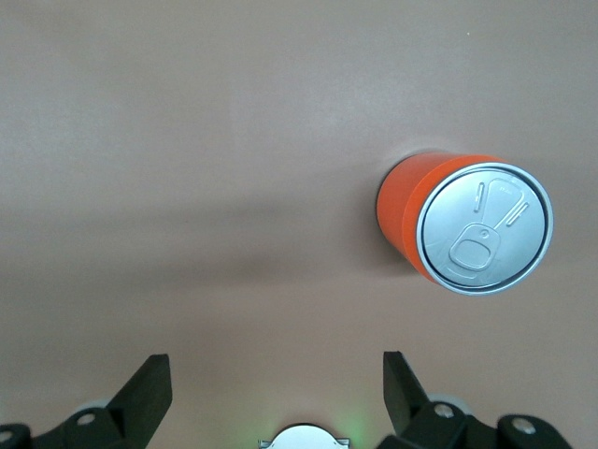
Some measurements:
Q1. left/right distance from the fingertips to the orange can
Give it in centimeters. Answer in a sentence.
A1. I'd say 21.6 cm to the right.

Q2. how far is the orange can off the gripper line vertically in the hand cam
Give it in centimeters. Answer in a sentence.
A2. Offset is 3.8 cm up.

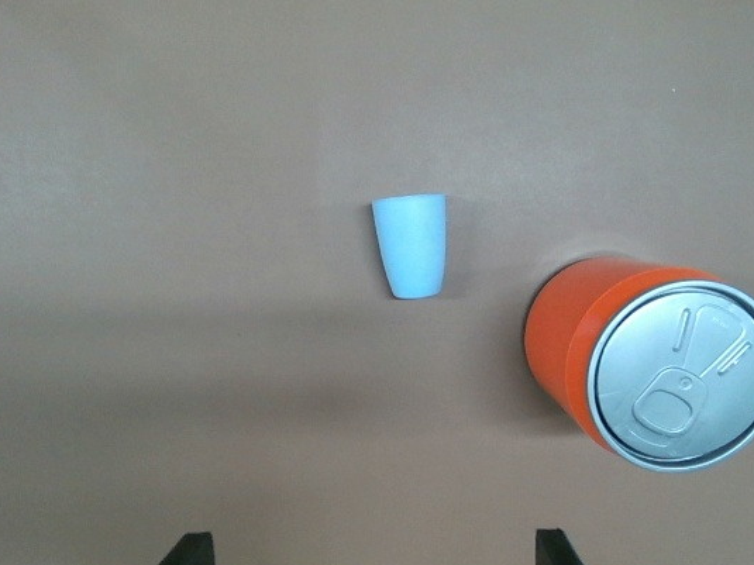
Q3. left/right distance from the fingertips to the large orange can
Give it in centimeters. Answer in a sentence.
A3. I'd say 22.0 cm to the right.

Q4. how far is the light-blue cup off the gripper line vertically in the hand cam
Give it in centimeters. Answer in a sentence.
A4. Offset is 13.4 cm up.

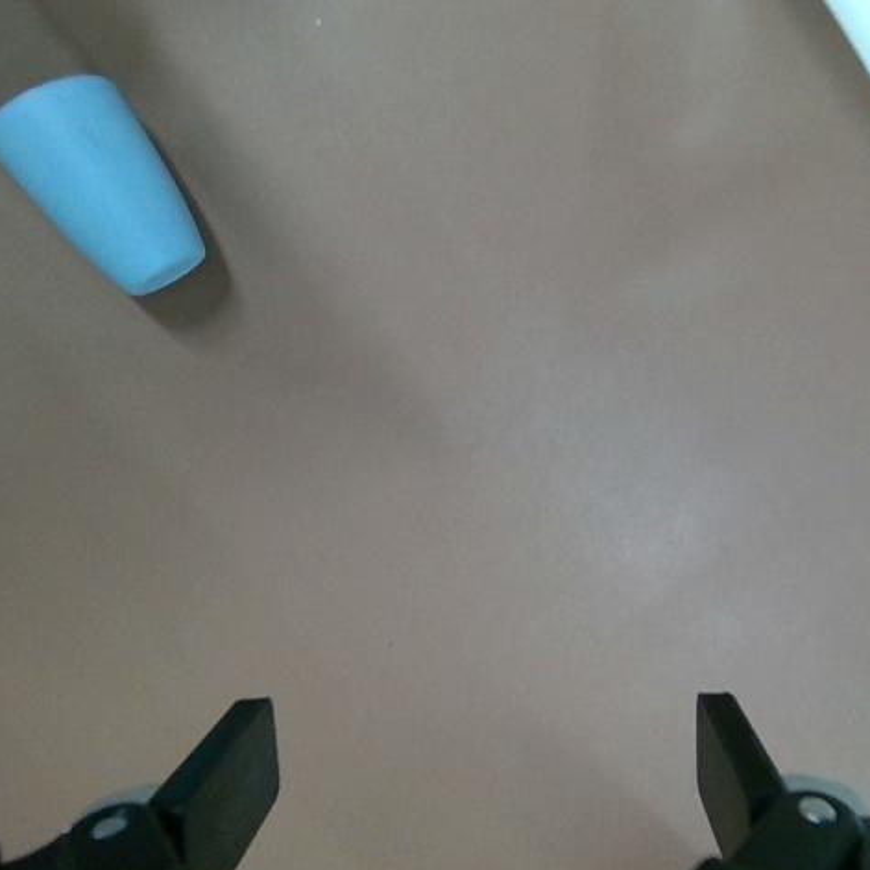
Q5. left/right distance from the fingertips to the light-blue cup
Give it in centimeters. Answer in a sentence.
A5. I'd say 23.7 cm to the left.

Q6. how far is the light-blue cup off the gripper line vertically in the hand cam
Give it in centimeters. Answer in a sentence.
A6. Offset is 19.7 cm up.

